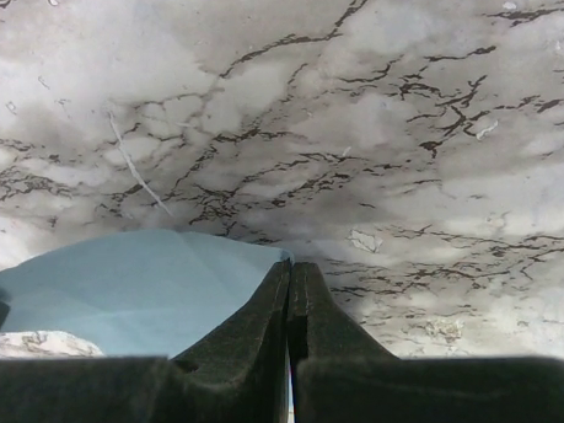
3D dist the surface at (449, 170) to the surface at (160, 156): 0.094m
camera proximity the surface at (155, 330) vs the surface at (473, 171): The surface at (473, 171)
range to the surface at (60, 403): 0.033m
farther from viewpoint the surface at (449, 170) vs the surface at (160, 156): The surface at (160, 156)
